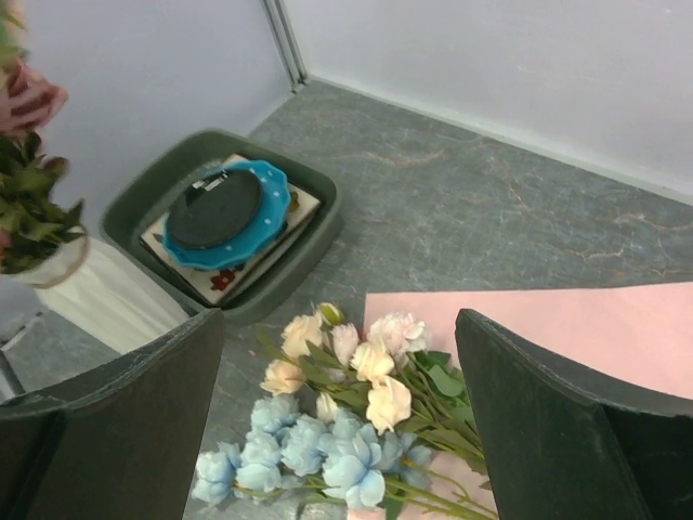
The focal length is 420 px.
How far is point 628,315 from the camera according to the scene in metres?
0.45

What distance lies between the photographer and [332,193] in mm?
579

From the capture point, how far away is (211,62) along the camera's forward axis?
0.75m

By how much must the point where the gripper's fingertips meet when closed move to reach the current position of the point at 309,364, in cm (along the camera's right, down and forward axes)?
(-3.3, 8.2, 27.2)

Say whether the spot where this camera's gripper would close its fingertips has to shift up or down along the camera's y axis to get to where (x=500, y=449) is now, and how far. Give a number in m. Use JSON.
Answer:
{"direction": "down", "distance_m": 0.028}

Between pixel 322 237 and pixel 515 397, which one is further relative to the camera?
pixel 322 237

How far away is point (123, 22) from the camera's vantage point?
0.62 metres

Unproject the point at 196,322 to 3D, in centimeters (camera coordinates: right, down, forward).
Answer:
(-4.5, 1.9, 12.9)

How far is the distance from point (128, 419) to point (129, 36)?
28.35 inches

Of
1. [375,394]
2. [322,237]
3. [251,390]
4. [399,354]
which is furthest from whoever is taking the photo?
[322,237]

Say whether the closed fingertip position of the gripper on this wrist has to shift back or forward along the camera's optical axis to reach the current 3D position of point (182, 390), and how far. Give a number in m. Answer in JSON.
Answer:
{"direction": "back", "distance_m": 0.038}

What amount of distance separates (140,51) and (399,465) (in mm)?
687

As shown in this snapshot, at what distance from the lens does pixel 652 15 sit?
426 mm

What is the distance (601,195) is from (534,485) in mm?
557

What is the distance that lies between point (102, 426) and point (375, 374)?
1.109ft

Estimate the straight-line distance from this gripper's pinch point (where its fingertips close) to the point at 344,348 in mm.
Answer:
294

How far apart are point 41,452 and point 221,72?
82.2 centimetres

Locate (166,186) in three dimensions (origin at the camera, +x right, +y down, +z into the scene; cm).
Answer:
(-30.3, -12.6, 71.6)

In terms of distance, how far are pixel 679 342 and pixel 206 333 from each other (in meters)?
0.49

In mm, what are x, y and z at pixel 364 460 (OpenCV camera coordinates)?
(17, 171, 360)

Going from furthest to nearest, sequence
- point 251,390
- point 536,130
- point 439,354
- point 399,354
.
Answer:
1. point 536,130
2. point 251,390
3. point 439,354
4. point 399,354

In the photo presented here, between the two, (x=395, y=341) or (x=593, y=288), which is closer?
(x=395, y=341)

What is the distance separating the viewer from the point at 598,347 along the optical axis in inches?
17.32

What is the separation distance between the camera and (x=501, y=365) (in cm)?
10.7

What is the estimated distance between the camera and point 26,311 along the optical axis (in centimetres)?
67.9

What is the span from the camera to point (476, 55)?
0.59m

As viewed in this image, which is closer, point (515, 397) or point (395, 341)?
point (515, 397)
